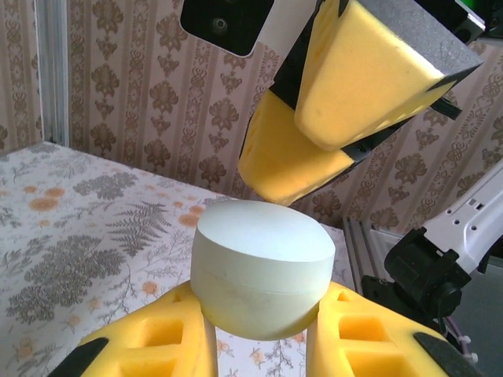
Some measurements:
Width of the mint-green oval charging case near (264, 266) please. No need to be exact.
=> 3 centimeters
Give me the range from the camera to the mint-green oval charging case near (264, 266). No need to be exact.
=> 7 centimeters
